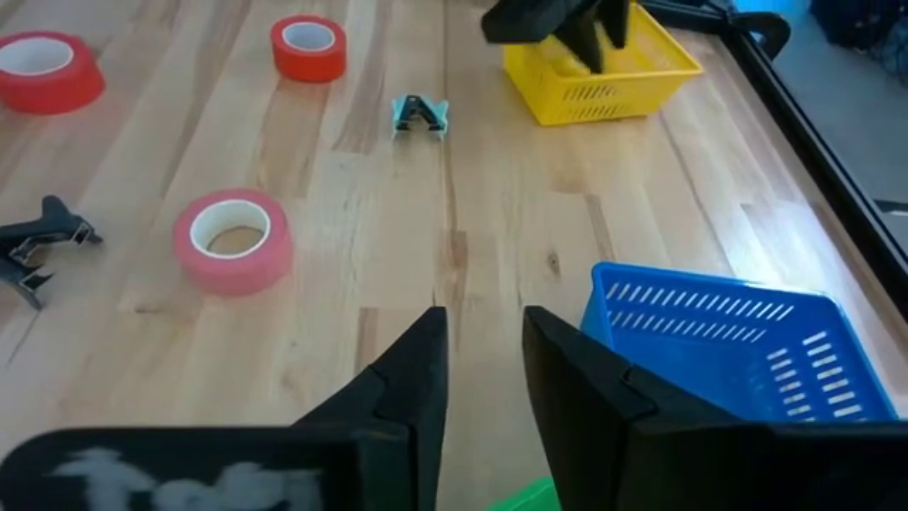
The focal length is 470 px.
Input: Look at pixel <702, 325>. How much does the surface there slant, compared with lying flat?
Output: 80°
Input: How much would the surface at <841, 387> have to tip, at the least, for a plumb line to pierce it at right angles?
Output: 80°
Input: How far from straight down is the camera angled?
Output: 36°
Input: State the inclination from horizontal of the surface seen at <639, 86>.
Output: 80°
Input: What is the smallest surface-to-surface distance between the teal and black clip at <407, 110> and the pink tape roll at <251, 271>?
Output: 0.12 m
